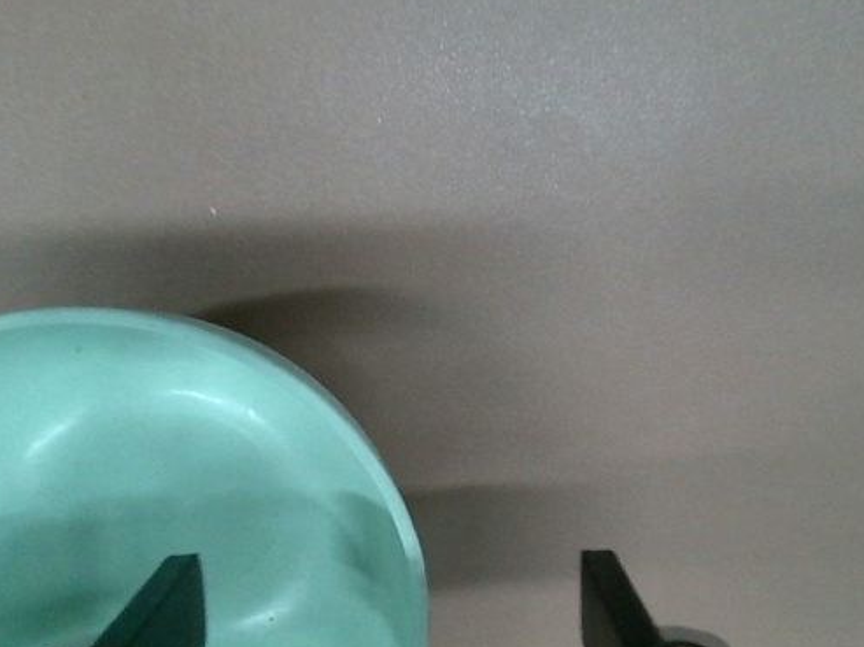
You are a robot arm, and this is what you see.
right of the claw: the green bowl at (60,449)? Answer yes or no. no
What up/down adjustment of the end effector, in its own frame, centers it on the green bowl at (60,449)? 0.9 inches up
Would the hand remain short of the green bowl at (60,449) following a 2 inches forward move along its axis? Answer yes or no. no
